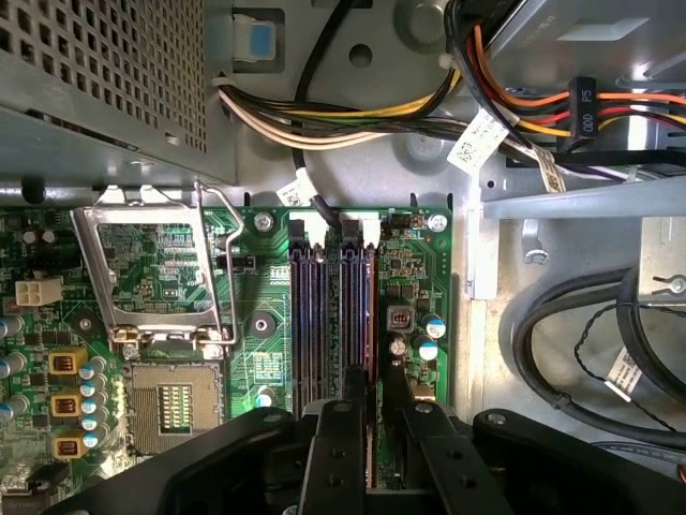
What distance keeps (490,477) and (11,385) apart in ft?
0.655

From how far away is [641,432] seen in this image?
0.584ft

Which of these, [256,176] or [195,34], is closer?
[195,34]

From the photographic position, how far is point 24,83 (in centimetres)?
5.9

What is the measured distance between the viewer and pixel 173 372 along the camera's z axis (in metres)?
0.180

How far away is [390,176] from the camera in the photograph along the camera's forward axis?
18.5 centimetres

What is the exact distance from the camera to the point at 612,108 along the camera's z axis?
154mm

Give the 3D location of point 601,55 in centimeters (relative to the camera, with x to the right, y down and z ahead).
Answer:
(8.1, -6.5, 13.2)

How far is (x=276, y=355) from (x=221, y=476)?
88 mm

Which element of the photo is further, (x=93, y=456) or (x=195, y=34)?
(x=93, y=456)

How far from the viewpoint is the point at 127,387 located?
180 millimetres

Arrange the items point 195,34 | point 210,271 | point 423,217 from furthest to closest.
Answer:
point 423,217, point 210,271, point 195,34

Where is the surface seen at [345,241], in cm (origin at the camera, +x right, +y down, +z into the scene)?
(0.1, -0.8, 16.3)

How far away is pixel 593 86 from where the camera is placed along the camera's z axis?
0.148 metres

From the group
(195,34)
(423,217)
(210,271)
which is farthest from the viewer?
(423,217)

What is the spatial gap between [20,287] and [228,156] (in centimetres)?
9.7

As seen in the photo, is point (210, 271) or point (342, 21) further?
point (342, 21)

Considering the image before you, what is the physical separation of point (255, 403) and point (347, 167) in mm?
110

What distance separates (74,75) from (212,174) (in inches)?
3.14

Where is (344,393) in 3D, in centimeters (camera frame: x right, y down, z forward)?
(0.0, 4.5, 14.6)

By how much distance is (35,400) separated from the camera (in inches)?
7.15

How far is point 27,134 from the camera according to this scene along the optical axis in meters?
0.071

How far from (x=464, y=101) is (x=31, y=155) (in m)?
0.151
